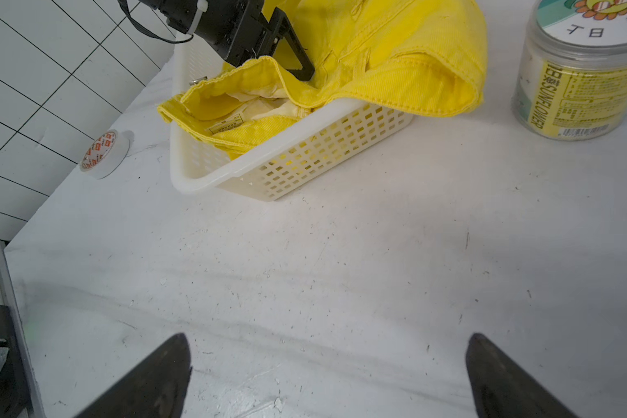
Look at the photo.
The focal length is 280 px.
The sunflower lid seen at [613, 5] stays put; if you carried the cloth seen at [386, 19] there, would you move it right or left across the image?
right

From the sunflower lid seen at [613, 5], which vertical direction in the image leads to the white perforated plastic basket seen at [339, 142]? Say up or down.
down

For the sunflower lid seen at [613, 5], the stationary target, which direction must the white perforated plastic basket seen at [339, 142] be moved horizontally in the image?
right

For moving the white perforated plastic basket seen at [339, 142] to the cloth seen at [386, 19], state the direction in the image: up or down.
up

